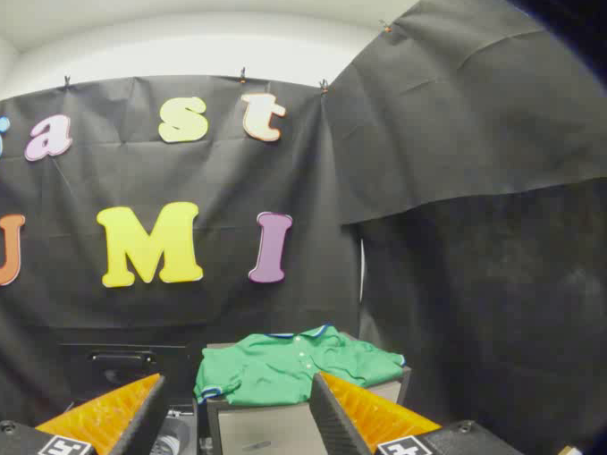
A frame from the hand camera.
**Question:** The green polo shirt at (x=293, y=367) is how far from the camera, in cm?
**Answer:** Its depth is about 48.2 cm.

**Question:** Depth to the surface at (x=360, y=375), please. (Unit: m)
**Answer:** 0.434 m, roughly.

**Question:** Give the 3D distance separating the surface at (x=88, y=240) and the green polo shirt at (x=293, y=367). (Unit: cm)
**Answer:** ~84.0 cm

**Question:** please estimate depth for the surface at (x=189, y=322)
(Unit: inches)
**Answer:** Looks like 35.7 in.

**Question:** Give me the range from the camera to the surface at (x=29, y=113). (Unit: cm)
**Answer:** Approximately 72.1 cm.

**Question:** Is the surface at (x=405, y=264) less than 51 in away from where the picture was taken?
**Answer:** yep

